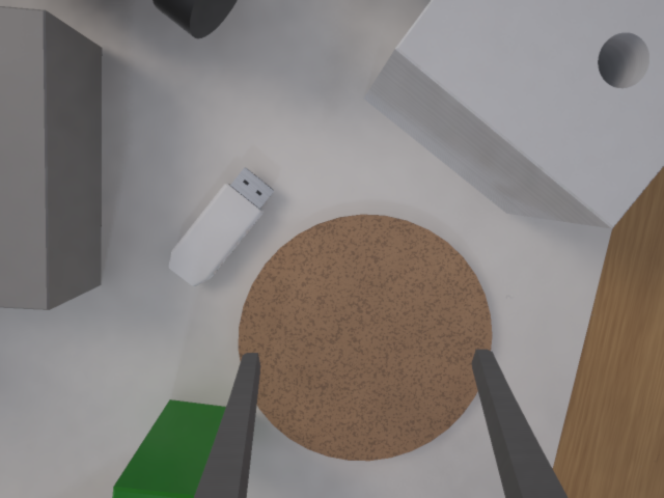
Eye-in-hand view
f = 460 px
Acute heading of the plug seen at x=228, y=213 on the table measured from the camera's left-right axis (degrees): 51
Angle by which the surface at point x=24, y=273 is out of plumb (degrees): 90
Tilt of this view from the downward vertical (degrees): 8
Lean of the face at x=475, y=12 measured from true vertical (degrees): 90
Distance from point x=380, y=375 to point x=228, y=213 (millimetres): 89
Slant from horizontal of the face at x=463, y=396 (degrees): 0
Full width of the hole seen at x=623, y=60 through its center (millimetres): 13
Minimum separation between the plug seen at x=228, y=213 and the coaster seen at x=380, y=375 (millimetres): 13
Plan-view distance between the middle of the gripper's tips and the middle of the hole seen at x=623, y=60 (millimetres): 102
